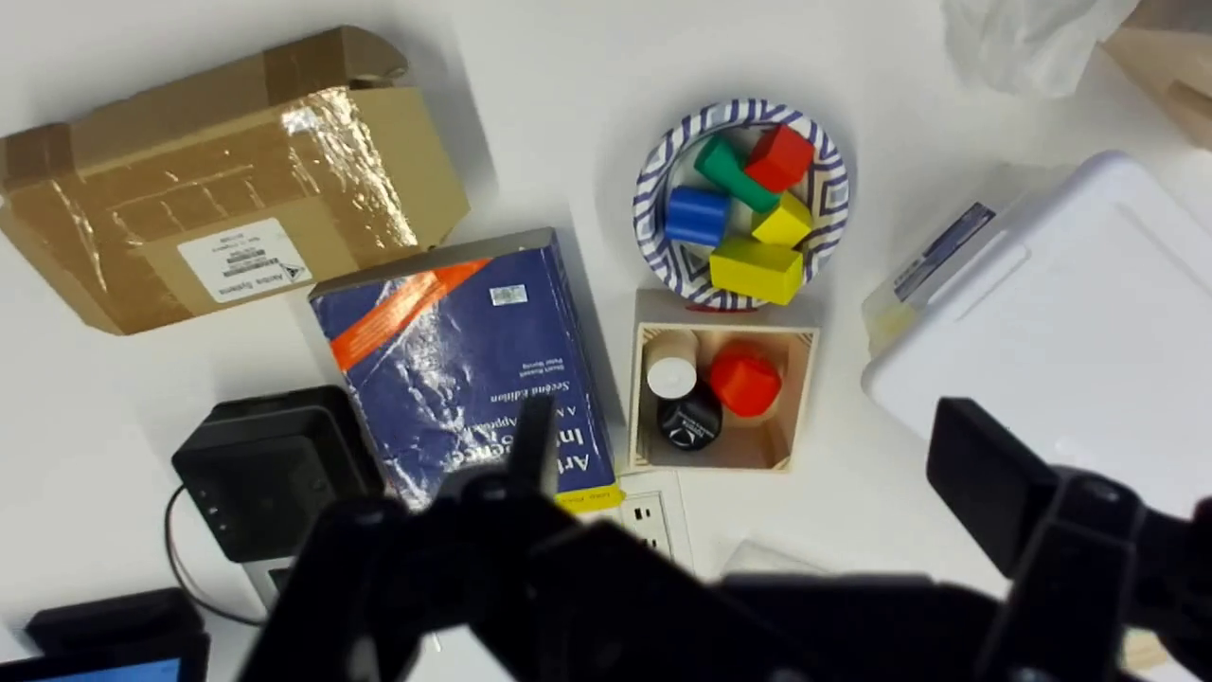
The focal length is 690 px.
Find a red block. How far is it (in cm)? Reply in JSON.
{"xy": [782, 158], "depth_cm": 46.2}
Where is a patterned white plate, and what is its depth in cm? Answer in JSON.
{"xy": [650, 211], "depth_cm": 49.6}
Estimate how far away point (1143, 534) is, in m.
0.110
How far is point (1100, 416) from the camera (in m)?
0.459
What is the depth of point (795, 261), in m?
0.488
